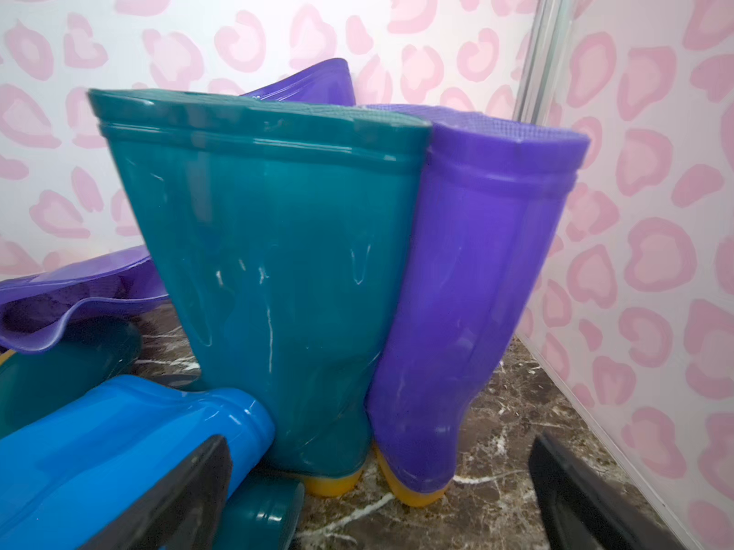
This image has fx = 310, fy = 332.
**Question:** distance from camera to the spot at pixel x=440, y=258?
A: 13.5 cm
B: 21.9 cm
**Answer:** A: 13.5 cm

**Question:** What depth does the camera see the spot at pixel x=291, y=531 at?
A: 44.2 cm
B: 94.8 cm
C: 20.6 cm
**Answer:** C: 20.6 cm

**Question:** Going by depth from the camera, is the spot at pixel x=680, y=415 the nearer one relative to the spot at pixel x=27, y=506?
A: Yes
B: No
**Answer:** B: No

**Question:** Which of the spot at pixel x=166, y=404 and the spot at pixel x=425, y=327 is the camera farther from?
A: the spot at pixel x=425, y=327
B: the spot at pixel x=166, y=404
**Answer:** B: the spot at pixel x=166, y=404

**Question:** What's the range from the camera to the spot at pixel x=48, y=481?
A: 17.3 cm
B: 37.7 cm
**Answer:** A: 17.3 cm

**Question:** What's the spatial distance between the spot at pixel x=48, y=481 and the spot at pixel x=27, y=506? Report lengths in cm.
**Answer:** 1.7 cm

